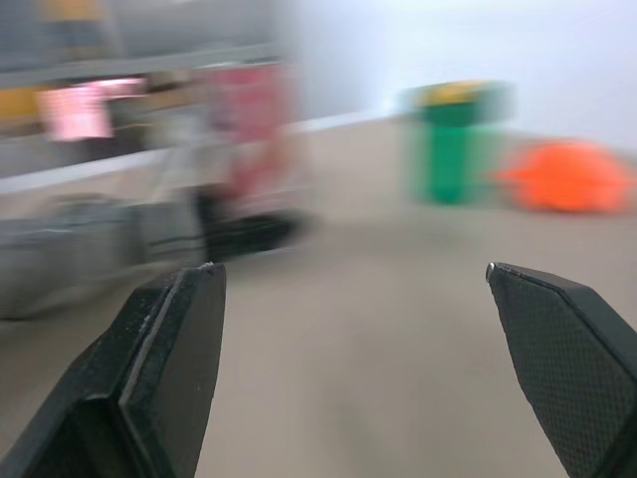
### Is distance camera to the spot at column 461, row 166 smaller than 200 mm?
no

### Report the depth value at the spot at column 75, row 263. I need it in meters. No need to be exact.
0.29 m

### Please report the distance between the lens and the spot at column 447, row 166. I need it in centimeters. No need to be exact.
39 cm

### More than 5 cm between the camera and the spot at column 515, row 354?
yes

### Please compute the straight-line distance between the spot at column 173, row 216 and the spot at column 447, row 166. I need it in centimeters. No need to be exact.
26 cm

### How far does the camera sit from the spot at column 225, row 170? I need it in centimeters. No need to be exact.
33 cm

